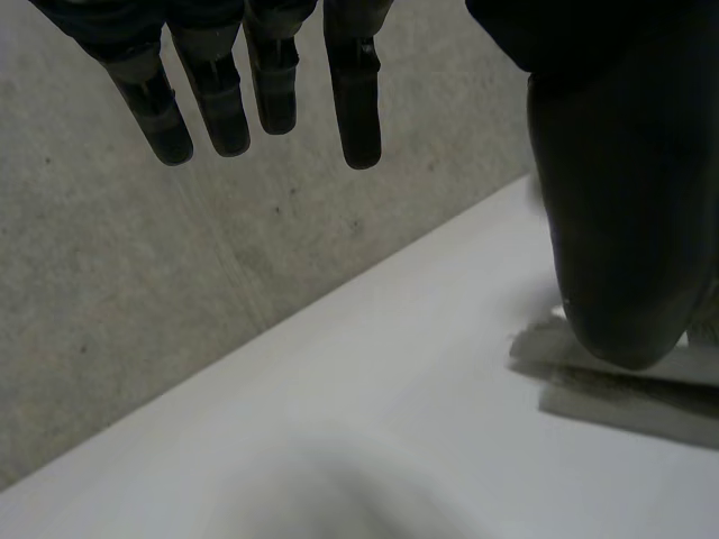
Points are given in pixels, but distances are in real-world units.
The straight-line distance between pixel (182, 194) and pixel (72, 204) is 0.127 metres.
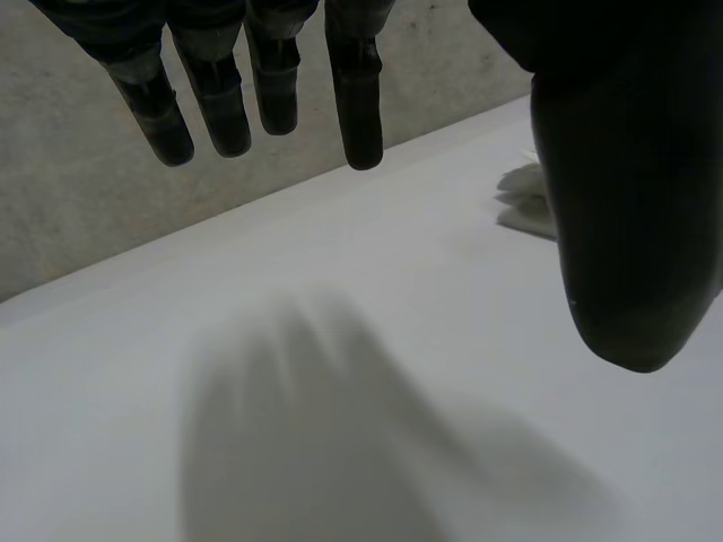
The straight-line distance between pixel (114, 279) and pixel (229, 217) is 0.158 metres.
